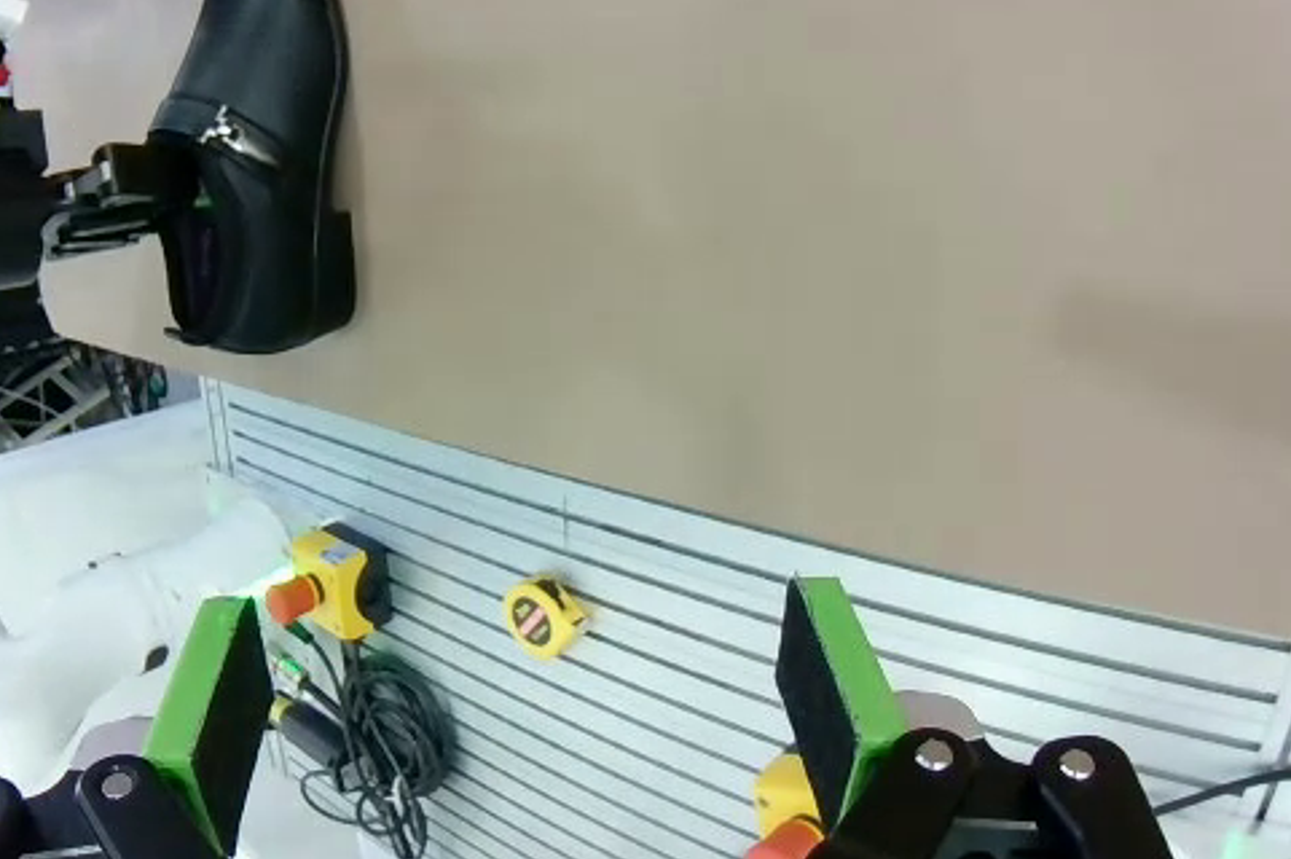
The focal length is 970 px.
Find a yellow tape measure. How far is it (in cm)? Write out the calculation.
Pixel: (546, 613)
Endpoints: (513, 586), (572, 645)
Span in pixels = √((572 - 513)² + (645 - 586)²) = 83 px
Actual span ≈ 6.1 cm
Distance from the camera = focal length · actual span / span in pixels = 970 · 6.1 / 83 = 71.3 cm
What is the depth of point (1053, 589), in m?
0.31
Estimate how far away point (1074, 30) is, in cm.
26.4
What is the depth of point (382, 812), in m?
0.88
